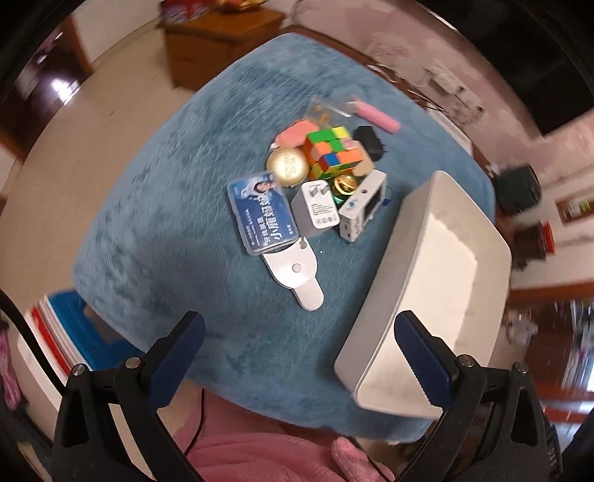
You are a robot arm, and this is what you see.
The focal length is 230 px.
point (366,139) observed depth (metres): 0.350
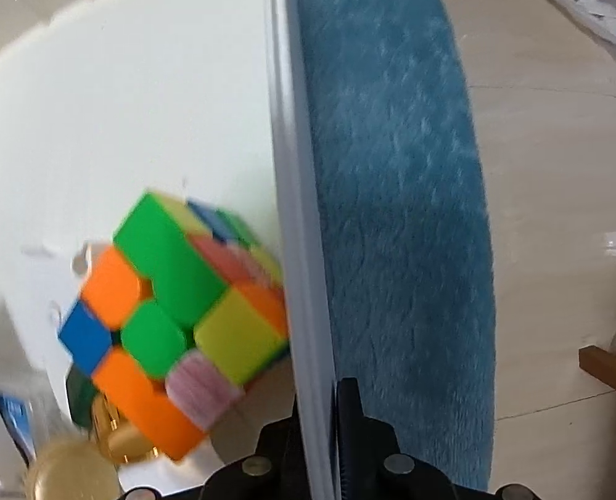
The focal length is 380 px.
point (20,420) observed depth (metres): 0.128
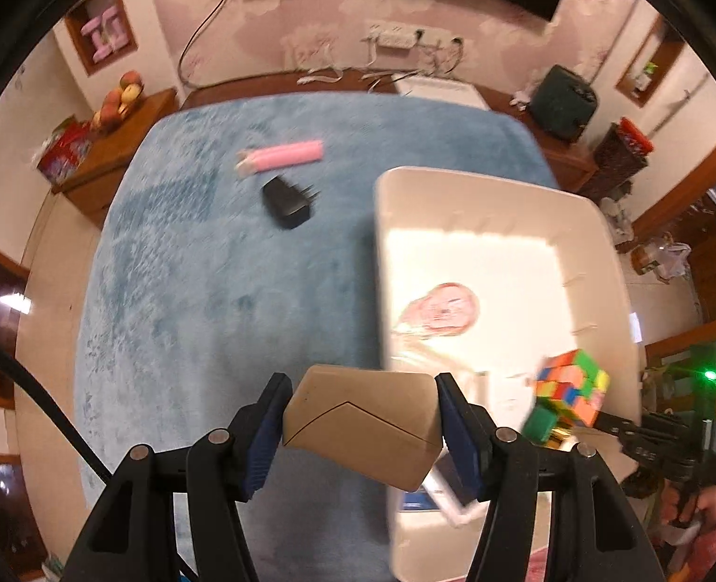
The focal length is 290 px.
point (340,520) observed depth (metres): 0.196
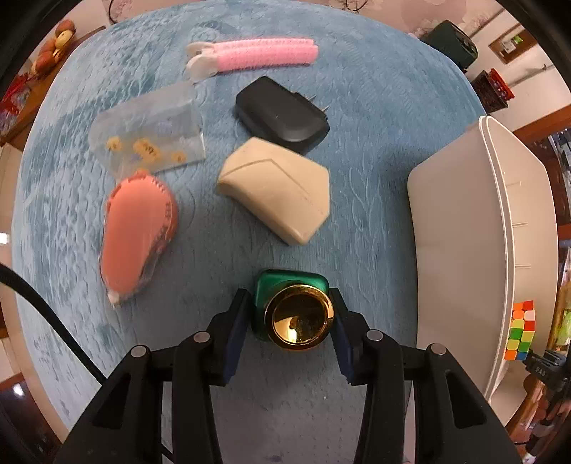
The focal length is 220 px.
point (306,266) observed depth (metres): 0.132
